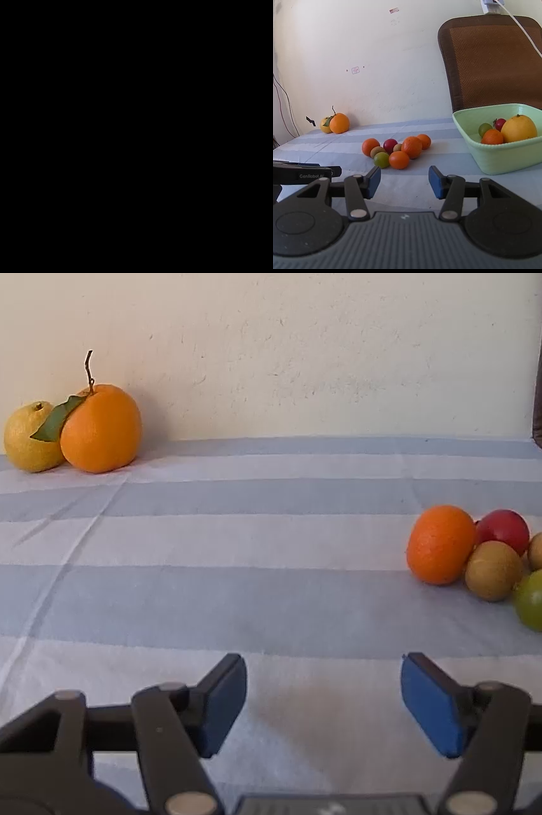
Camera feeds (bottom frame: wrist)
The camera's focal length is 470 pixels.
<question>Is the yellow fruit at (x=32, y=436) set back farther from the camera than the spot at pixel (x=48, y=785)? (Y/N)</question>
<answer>Y.</answer>
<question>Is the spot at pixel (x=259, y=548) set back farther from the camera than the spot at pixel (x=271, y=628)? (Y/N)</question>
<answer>Y.</answer>
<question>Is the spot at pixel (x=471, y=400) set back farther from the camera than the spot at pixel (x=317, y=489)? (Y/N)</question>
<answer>Y.</answer>
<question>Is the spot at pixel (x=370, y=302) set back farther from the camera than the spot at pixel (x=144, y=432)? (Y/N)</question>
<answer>N.</answer>
